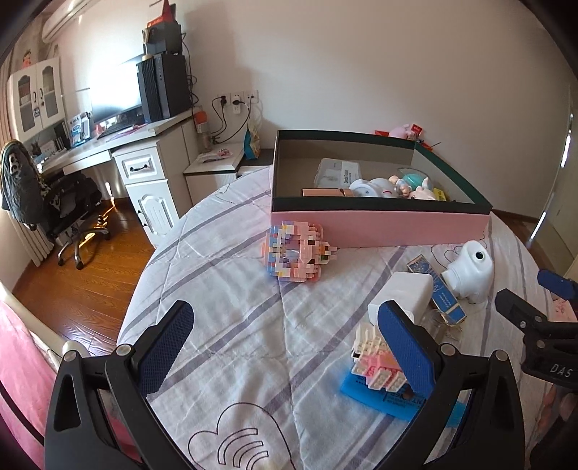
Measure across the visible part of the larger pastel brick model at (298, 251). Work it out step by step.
Actual size ≈ 5.0 cm
Edges: (295, 281), (302, 222)
Size in pixels = √((302 − 295)² + (281 − 222)²) = 59 px
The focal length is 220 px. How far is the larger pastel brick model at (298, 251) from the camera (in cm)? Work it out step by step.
Distance = focal length × actual size / size in pixels = 220 × 5.0 / 59 = 18.6 cm
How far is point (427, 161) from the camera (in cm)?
32.7
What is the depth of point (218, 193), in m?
0.31
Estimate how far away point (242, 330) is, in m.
0.15
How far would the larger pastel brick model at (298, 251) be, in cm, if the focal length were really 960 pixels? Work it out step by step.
Distance = focal length × actual size / size in pixels = 960 × 5.0 / 59 = 81.4 cm
